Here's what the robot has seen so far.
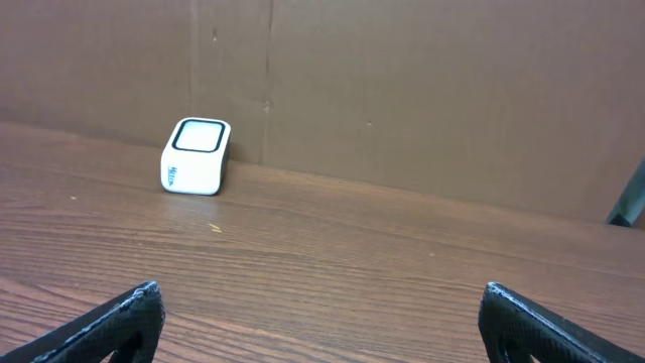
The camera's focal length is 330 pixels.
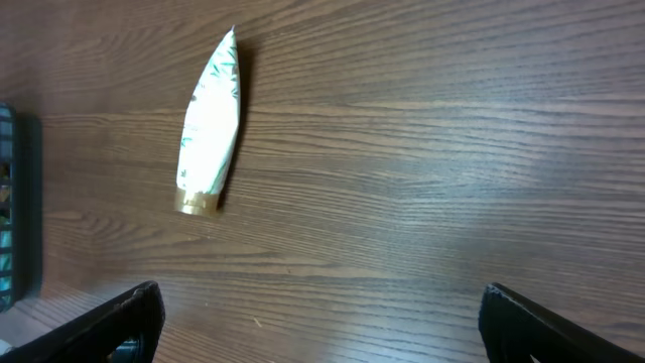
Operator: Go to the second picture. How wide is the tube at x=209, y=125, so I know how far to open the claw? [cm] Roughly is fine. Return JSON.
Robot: {"value_cm": 6}
